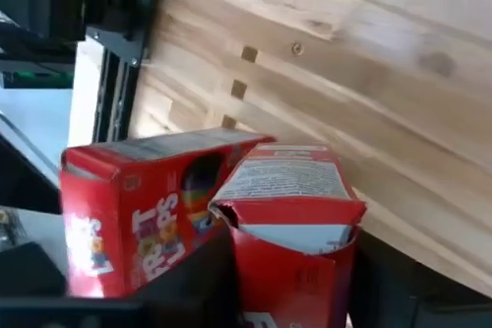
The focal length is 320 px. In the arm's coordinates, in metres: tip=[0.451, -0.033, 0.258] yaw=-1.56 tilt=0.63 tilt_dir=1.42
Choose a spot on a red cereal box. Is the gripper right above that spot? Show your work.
Red cereal box: pixel (287, 247)
Where the gripper would land: (430, 145)
Error right in the image ≈ 0.016 m, after correcting for the viewing angle (in raw pixels, the point is left of the landing spot)
Error up in the image ≈ 0.013 m, after correcting for the viewing angle (in raw pixels, the point is below the landing spot)
Image right, in the arm's axes = (cos(yaw), sin(yaw)) = (cos(-1.56), sin(-1.56)) = (0.011, -1.000)
Image up, in the arm's axes = (-sin(yaw), cos(yaw)) = (1.000, 0.011)
Move = error right · image right + error up · image up = 0.016 · (0.011, -1.000) + 0.013 · (1.000, 0.011) = (0.013, -0.016) m
Target = tip + move = (0.451, -0.033) + (0.013, -0.016) = (0.464, -0.049) m
Distance to move = √(0.013² + (-0.016)²) = 0.021 m
Lined up (within 0.02 m)? 0.021 ≥ 0.02, so no
